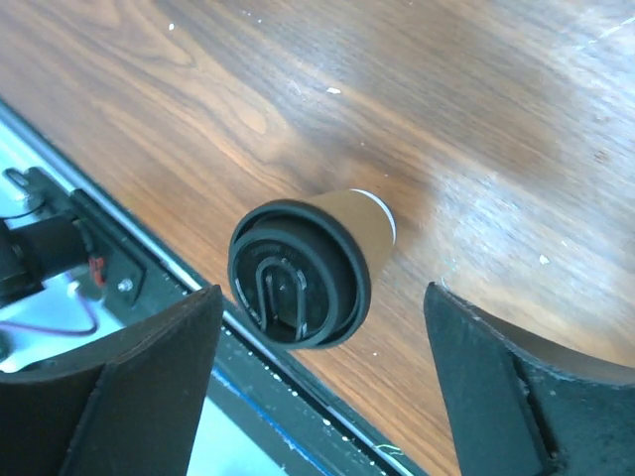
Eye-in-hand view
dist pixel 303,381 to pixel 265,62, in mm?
Best guess: 288 millimetres.
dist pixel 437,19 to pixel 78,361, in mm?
Best guess: 238 millimetres.
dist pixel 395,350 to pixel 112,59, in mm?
Best guess: 358 millimetres.
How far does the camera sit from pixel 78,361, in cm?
7.6 centimetres from the camera.
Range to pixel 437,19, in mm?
I'd say 221 millimetres.
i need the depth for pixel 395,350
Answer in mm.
Estimated at 318 millimetres.
